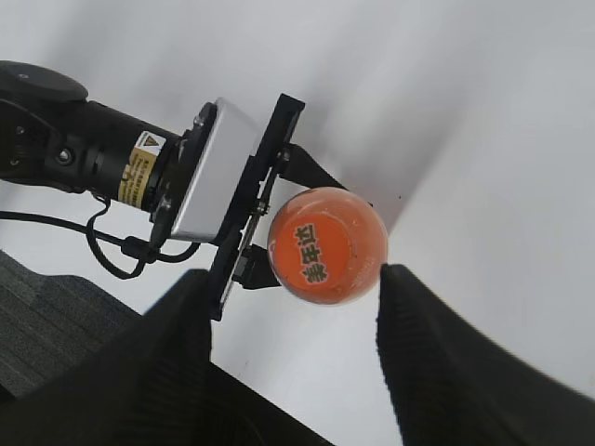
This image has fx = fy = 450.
[request] what is distance between the spot at (311, 221) and the spot at (59, 66)
Report lengths in cm.
[reply] 41.2
[request] The spot at (311, 221) is how far from the camera in cm?
[reply] 17.8
[request] Is the spot at (153, 291) more in the foreground than the spot at (442, 331)? True or false?
[reply] false
[request] Distance from camera: which is greater, the spot at (59, 66) or the spot at (26, 330)?
[reply] spot at (26, 330)
[request] What's the camera depth reading for the spot at (418, 29) in cm?
[reply] 39.9
[request] How far away from the viewer does the spot at (380, 430) sit in cm?
[reply] 40.0
[request] From the spot at (153, 291), how far is the spot at (442, 331) in cm?
[reply] 40.0
[request] Estimate the distance that separates the spot at (418, 29) and the spot at (26, 330). Report lengths in cm.
[reply] 127.8
